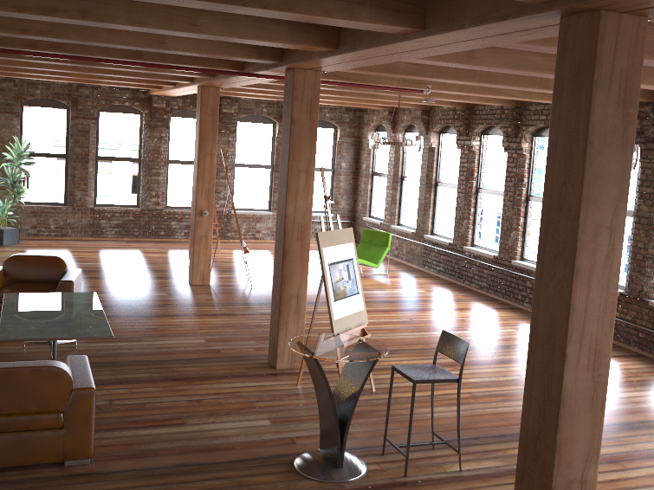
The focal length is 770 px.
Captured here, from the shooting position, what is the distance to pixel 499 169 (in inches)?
508

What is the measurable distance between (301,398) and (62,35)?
392 centimetres

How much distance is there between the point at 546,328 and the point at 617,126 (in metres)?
1.05

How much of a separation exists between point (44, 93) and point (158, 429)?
11007 millimetres

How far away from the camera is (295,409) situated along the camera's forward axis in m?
6.85

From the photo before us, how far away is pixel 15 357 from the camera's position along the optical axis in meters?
7.80

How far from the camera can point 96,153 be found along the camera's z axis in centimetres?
1598

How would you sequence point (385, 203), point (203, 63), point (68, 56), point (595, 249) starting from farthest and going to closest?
point (385, 203) → point (203, 63) → point (68, 56) → point (595, 249)

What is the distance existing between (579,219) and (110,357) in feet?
18.8

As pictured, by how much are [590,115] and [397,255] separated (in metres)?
12.5

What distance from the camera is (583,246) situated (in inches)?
145

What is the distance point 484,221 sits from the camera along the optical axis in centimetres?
1328

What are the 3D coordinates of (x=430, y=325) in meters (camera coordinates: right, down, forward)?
(1.39, 1.09, 10.37)

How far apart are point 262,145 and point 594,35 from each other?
14045 mm

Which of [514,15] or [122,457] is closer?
[514,15]

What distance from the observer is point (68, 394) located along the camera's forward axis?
5.36 meters

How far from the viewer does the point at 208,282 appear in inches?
477

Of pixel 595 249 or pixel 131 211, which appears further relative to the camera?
pixel 131 211

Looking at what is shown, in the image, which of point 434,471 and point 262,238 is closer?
point 434,471

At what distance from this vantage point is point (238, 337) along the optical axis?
360 inches

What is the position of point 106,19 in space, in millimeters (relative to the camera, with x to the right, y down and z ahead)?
(-1583, -1624, 5491)

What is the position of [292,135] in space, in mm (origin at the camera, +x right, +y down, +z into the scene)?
(-347, -1097, 7656)

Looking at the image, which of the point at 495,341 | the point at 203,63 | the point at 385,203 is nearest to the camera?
the point at 203,63
